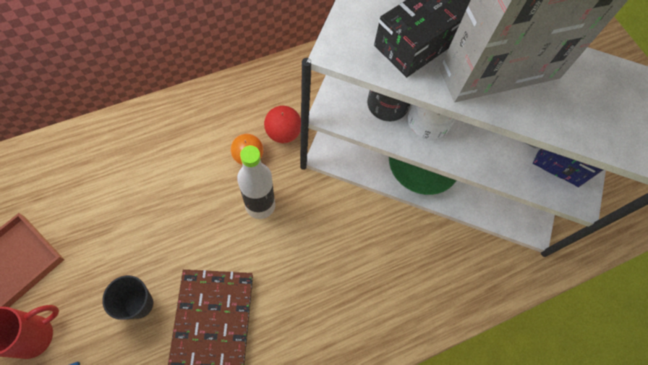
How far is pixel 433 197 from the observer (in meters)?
0.975

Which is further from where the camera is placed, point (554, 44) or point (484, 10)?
point (554, 44)

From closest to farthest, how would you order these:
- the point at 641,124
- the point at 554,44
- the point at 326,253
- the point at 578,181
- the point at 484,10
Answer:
the point at 484,10
the point at 554,44
the point at 641,124
the point at 578,181
the point at 326,253

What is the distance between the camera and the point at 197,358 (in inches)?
32.66

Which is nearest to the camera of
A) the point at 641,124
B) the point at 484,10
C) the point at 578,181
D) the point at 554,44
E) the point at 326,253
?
the point at 484,10

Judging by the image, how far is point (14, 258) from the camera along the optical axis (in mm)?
896

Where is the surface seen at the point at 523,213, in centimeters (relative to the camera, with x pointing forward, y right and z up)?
(97.2, 40.3, -6.2)

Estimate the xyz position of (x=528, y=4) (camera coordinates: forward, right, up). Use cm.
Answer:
(50.1, 21.3, 18.5)

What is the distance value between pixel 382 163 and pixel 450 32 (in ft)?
1.270

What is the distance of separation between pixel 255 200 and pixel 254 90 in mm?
321

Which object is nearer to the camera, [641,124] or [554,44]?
[554,44]

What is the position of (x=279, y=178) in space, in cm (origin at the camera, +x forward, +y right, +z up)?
(99.0, -9.2, 0.8)

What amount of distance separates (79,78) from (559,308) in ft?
5.105

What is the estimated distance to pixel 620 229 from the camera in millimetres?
986

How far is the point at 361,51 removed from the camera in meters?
0.689

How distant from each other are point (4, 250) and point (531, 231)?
101.6cm

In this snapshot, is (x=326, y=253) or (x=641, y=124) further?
(x=326, y=253)

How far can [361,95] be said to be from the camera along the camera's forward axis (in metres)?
0.860

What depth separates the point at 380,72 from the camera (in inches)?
26.62

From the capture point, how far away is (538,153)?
821 mm

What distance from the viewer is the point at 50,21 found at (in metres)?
1.026

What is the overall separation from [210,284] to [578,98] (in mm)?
675

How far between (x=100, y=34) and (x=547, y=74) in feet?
3.143
